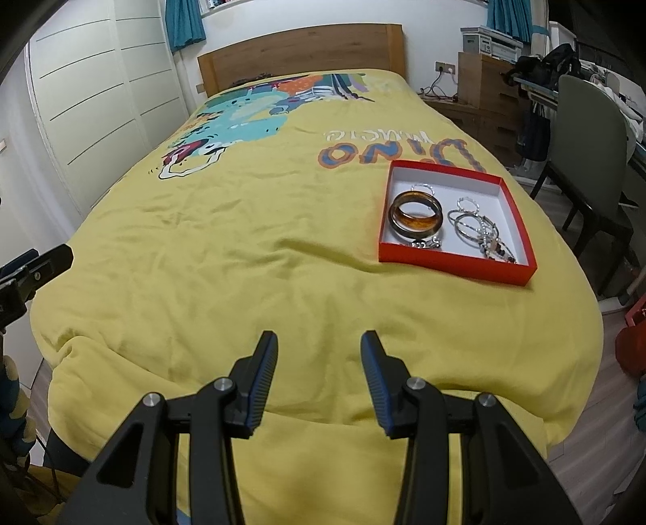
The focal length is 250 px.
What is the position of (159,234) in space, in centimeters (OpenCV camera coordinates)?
(-30.5, -7.3, 39.7)

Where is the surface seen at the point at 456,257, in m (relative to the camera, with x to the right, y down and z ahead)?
(0.150, -0.016, 0.241)

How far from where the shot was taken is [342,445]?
0.553 feet

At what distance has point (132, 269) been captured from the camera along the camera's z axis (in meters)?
0.352

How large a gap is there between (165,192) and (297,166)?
339mm

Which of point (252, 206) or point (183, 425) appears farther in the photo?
point (252, 206)

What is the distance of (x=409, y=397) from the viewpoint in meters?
0.070

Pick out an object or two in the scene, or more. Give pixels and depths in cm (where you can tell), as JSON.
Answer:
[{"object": "red box", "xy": [456, 269], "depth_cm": 25.1}, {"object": "green chair", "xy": [586, 133]}, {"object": "beaded bracelet", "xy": [499, 248]}, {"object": "amber bangle", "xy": [416, 213]}]

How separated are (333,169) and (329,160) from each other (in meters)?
0.042

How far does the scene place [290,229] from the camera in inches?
13.30

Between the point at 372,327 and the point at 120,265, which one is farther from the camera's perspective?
the point at 120,265

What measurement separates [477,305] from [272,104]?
121.7 centimetres

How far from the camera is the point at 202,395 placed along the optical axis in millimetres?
68

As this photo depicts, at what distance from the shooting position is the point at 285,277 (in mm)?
290

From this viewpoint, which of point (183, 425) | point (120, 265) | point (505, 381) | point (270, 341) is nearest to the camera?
point (183, 425)

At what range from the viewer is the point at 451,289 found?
24.4cm

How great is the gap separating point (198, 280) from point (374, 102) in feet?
3.371

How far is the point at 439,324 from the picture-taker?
223 mm
